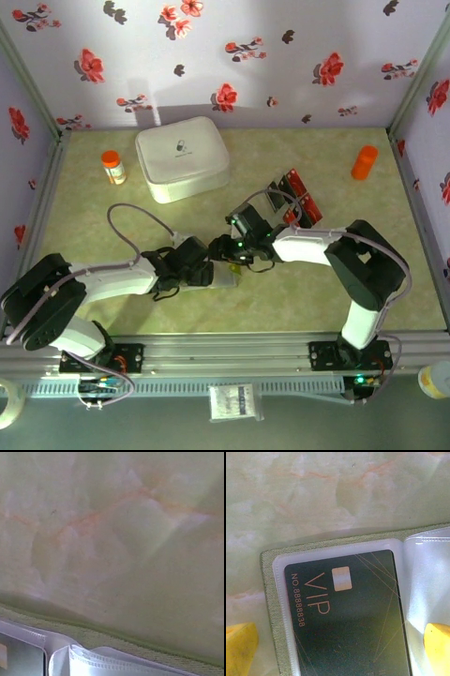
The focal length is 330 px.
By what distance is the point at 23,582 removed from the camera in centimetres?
14.3

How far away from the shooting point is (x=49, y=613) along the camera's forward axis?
0.135m

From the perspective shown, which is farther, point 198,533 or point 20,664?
point 20,664

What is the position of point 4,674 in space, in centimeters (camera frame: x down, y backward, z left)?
(5.2, -14.5, 5.0)

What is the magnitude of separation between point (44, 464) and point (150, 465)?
0.047 meters

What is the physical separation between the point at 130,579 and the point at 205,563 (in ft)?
0.086

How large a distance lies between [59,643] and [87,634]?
0.012 metres

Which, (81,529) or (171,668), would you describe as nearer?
(171,668)

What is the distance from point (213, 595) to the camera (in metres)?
0.093

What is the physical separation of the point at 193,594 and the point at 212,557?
0.012 m

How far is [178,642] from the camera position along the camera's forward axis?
0.100 meters

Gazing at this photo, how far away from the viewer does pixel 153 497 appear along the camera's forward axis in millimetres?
102

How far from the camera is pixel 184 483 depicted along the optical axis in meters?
0.096

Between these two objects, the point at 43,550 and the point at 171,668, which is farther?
the point at 43,550

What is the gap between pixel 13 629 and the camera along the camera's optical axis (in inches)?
5.41

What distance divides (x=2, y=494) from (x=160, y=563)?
84mm

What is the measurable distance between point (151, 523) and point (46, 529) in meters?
0.048

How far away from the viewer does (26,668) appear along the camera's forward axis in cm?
13.4

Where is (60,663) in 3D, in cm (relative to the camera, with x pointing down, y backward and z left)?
(3.8, -12.1, 2.0)

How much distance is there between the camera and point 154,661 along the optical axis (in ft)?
0.332

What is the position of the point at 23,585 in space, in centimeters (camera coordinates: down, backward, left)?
(1.0, -14.3, 4.0)
